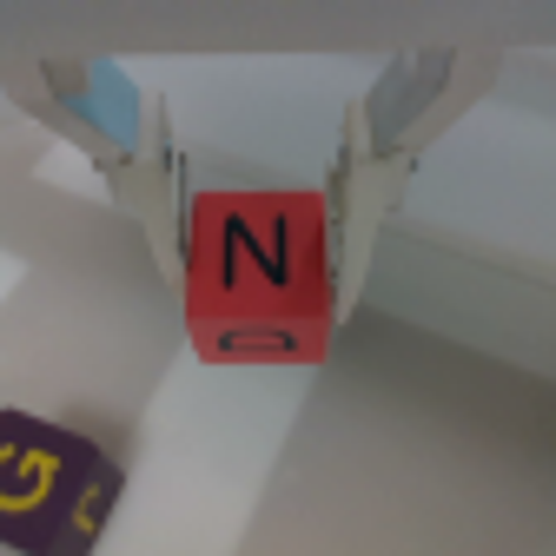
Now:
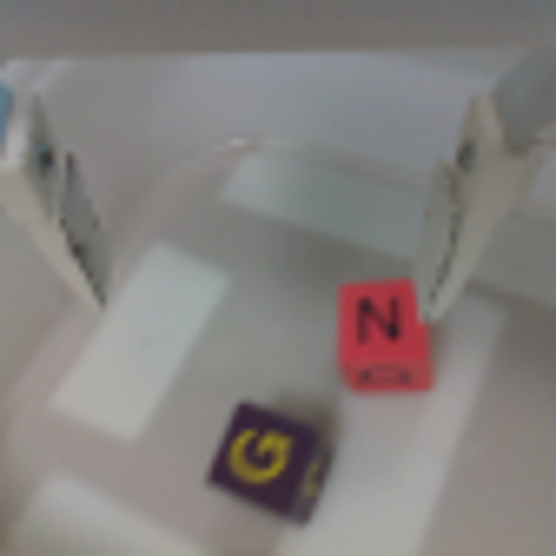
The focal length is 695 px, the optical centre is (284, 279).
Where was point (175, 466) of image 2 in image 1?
out of view
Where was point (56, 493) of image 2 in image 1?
out of view
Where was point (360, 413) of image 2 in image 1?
[162, 434]
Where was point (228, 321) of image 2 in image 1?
[16, 318]
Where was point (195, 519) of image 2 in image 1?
out of view
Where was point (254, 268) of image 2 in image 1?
[58, 259]
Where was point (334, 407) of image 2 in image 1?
[132, 425]
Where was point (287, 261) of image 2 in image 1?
[99, 254]
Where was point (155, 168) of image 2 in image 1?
out of view
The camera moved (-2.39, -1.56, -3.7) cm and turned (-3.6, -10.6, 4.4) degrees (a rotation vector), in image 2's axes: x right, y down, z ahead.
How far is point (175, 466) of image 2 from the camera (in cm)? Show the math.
In image 1: out of view, so can't triangulate
Depth by eye: about 28.8 cm
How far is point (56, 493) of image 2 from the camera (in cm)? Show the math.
In image 1: out of view, so can't triangulate
Depth by eye: about 29.5 cm
